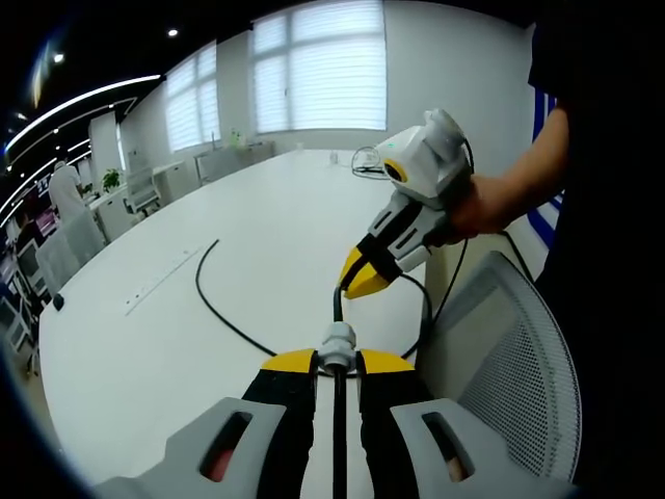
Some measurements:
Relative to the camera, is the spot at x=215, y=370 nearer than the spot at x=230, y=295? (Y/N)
Y
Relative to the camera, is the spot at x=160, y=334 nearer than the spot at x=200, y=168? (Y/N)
Y
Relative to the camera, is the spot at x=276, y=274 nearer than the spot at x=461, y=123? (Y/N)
Y
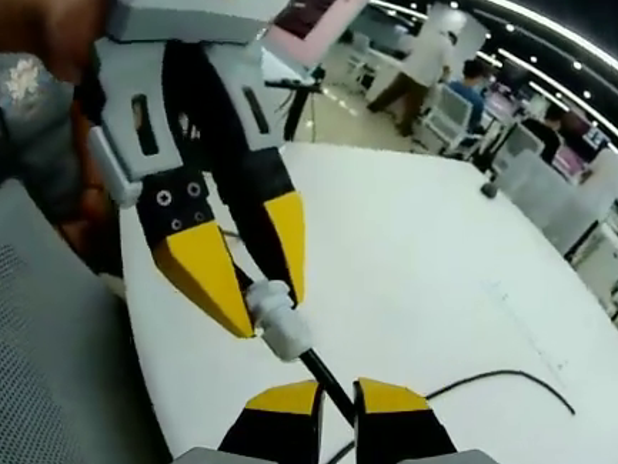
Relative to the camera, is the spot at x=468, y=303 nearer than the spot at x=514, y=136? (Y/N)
Y
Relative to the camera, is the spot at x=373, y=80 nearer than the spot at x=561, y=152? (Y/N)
N
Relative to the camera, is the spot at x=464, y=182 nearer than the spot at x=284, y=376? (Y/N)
N
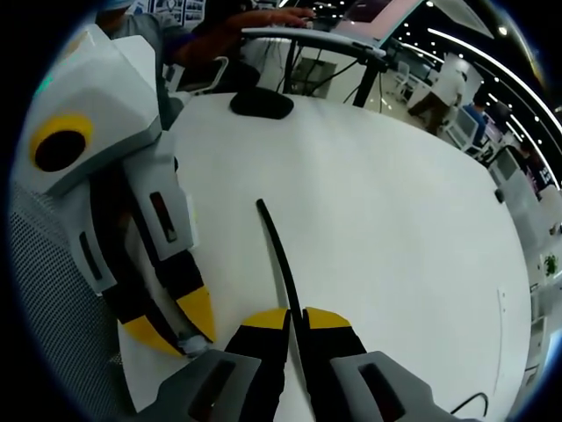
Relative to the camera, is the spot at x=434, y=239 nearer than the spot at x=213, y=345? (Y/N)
N
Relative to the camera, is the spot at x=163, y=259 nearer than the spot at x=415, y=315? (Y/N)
Y
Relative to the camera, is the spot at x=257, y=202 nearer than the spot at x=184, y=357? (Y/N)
N
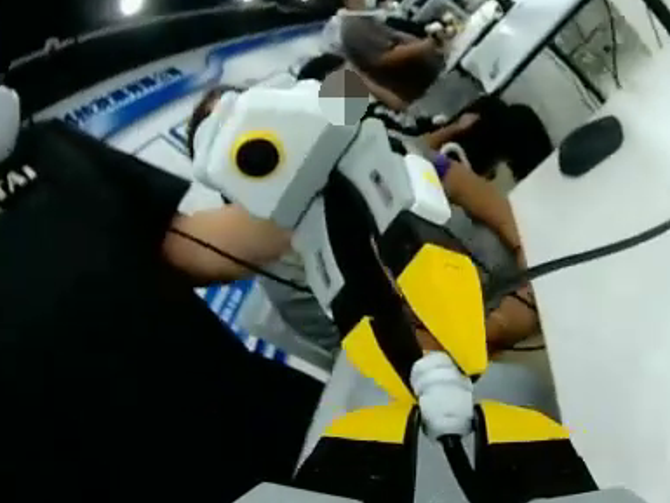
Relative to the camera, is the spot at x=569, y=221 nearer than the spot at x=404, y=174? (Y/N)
N
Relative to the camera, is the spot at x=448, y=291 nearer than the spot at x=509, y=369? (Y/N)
Y
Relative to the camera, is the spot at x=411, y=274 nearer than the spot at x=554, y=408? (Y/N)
Y
